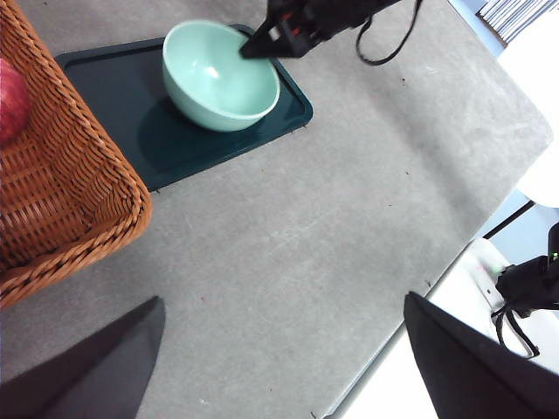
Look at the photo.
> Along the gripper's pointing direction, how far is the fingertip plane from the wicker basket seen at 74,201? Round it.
0.21 m ahead.
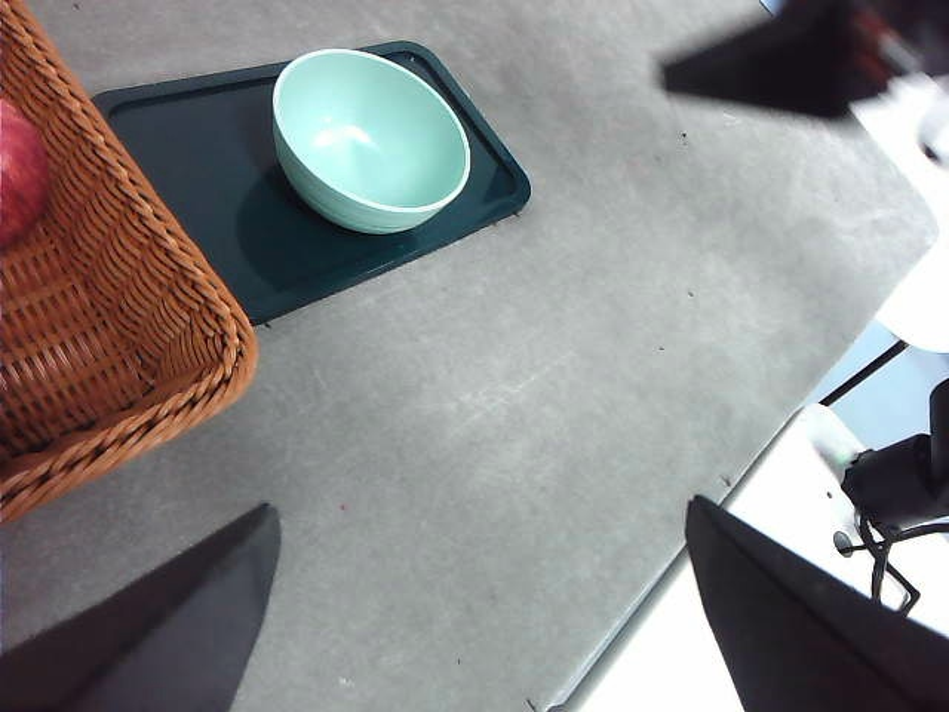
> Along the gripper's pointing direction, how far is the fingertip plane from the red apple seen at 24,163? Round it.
0.19 m ahead.
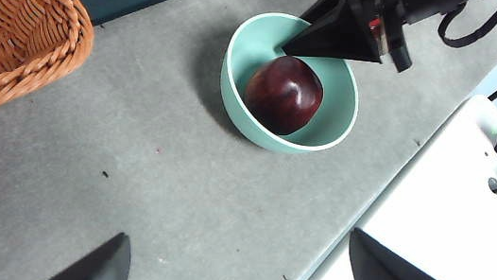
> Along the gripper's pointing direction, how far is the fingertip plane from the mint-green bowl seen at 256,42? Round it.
0.27 m ahead.
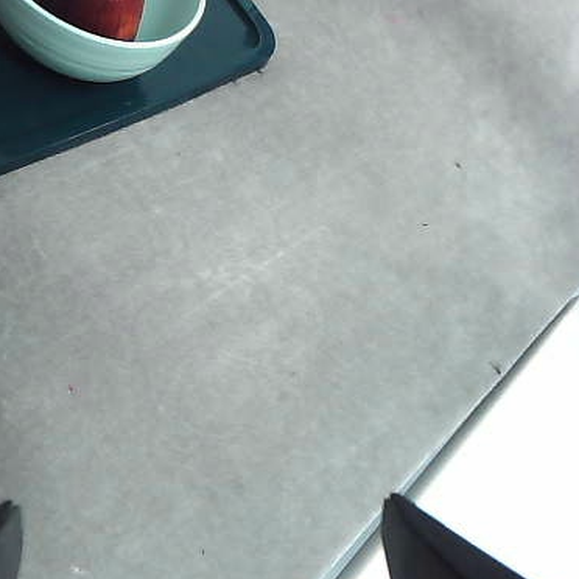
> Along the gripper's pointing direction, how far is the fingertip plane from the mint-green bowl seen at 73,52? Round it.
0.27 m ahead.
